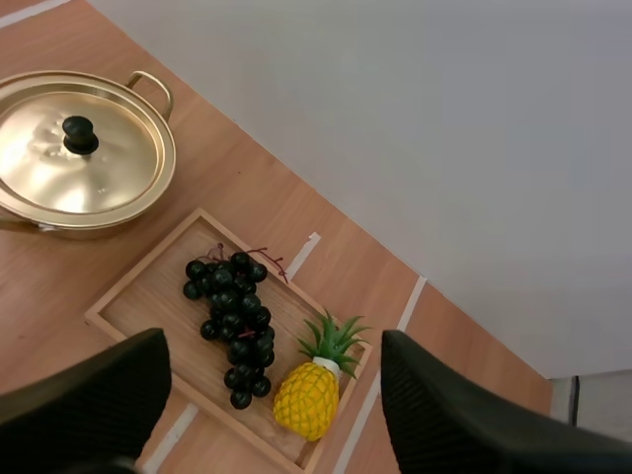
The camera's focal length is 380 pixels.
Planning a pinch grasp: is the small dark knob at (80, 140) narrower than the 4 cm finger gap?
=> Yes
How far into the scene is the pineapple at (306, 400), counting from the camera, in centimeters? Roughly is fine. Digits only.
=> 35
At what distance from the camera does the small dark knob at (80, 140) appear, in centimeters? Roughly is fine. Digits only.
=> 33
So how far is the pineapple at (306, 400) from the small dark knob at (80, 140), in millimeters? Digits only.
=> 310
